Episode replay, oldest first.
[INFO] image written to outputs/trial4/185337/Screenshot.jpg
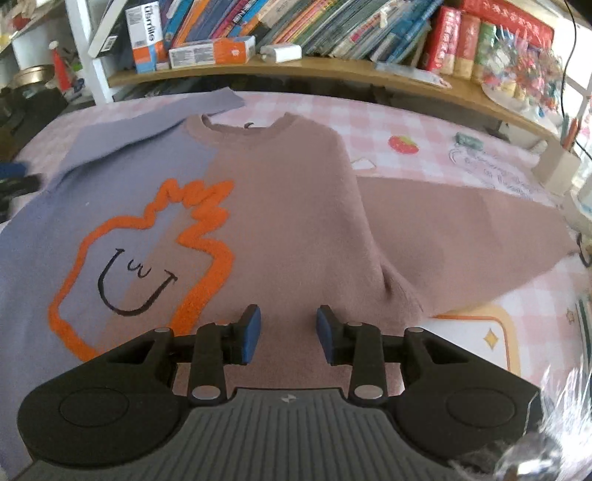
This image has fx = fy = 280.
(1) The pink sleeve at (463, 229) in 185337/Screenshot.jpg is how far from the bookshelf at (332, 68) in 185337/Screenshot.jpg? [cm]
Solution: About 31.5 cm.
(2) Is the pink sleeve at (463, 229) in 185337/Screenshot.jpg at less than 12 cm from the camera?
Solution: No.
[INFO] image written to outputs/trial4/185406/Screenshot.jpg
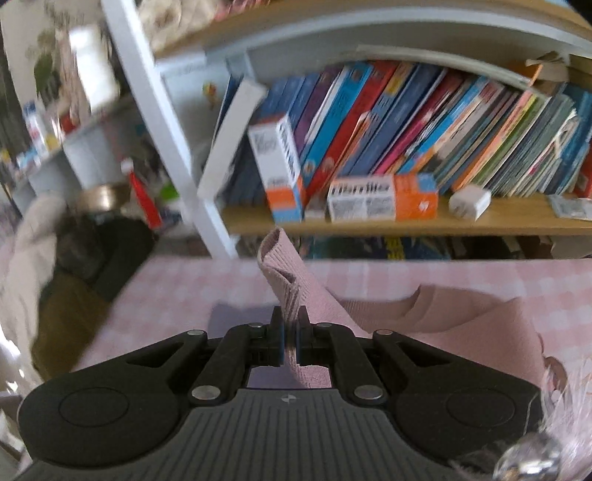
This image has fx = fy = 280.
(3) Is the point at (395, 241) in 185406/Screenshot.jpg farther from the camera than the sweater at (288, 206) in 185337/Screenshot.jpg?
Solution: Yes.
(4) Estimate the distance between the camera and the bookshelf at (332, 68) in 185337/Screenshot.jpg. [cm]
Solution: About 36.1 cm.
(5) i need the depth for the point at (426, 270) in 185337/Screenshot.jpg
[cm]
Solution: About 17.9 cm.
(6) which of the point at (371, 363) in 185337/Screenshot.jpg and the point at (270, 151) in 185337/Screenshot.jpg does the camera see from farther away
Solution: The point at (270, 151) in 185337/Screenshot.jpg.
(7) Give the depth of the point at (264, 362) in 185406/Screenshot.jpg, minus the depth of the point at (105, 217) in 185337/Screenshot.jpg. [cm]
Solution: -13.3 cm.
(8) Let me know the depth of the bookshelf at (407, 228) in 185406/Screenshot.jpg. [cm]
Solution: About 33.5 cm.
